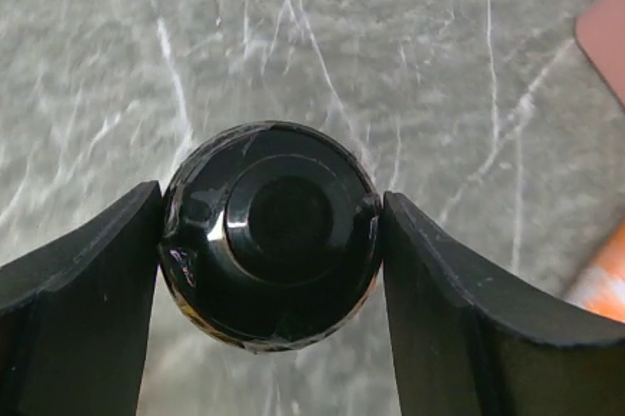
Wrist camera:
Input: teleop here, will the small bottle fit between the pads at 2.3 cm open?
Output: No.
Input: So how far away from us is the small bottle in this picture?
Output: Roughly 12.4 cm.
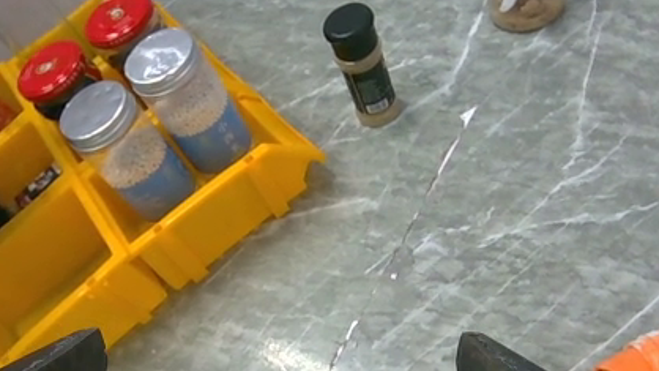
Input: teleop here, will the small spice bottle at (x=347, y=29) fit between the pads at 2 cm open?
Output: No.
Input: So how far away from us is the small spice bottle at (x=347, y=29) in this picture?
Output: Roughly 47.4 cm.
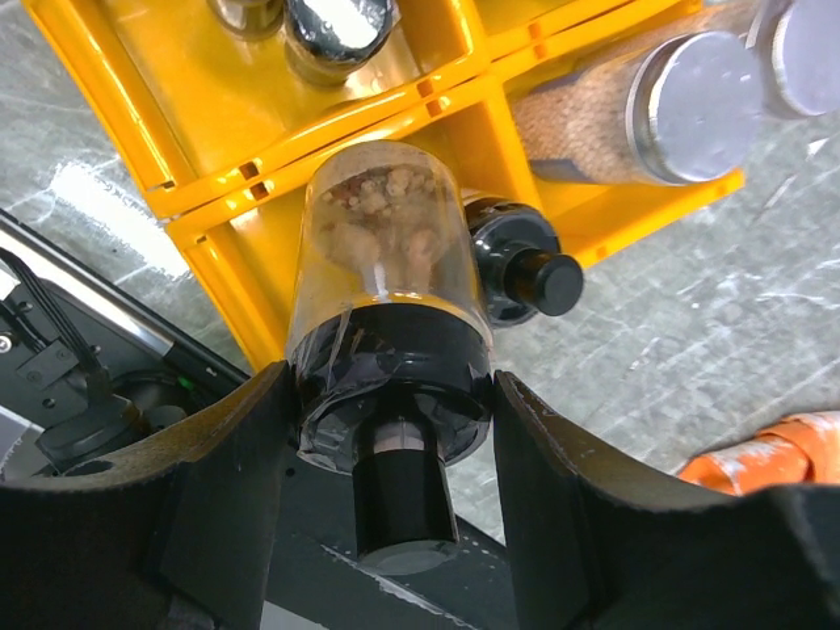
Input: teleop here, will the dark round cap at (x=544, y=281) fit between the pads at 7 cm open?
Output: Yes.
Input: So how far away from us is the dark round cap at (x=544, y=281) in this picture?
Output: Roughly 19.9 cm.
